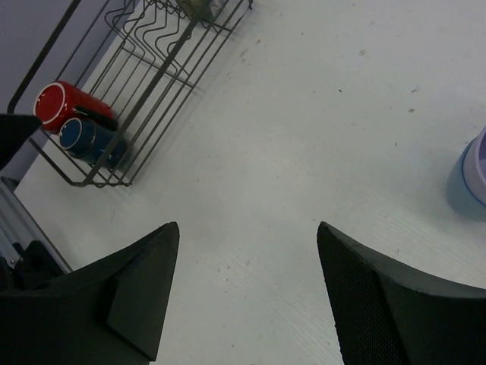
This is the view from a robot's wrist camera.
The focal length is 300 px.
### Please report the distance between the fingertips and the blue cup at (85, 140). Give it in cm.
Approximately 37.5 cm.

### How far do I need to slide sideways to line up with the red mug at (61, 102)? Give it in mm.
That's 282 mm left.

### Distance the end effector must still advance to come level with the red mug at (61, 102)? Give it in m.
0.302 m in the pointing direction.

